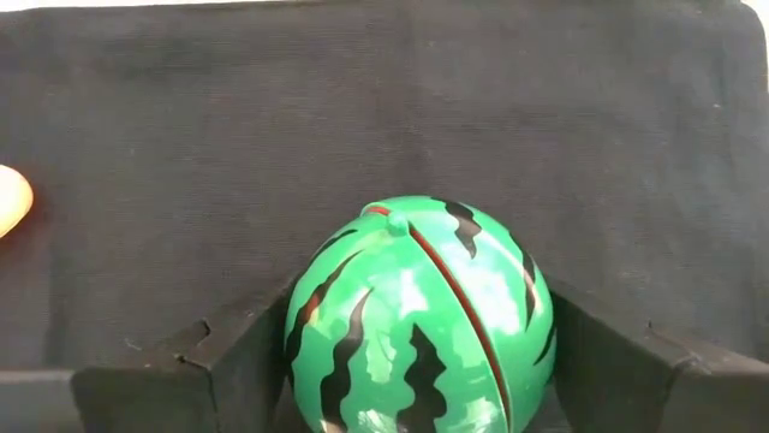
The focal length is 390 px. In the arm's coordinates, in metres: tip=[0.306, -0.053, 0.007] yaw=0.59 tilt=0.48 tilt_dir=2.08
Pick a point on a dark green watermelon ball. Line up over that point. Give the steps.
Dark green watermelon ball: at (418, 315)
Spot straight below the gripper: (420, 286)
Offset right in the picture ≈ -0.007 m
Offset up in the picture ≈ -0.003 m
Picture right, in the arm's axes = (cos(yaw), sin(yaw)) = (cos(0.59), sin(0.59)) = (0.831, 0.556)
Picture up, in the arm's axes = (-sin(yaw), cos(yaw)) = (-0.556, 0.831)
Move = offset right × picture right + offset up × picture up = -0.007 × (0.831, 0.556) + (-0.003) × (-0.556, 0.831) = (-0.004, -0.006) m
Goal = tip + move = (0.306, -0.053) + (-0.004, -0.006) = (0.302, -0.059) m
Distance to move = √((-0.004)² + (-0.006)²) = 0.007 m
Lined up to begin with (within 0.02 m)? 0.007 < 0.02, so yes
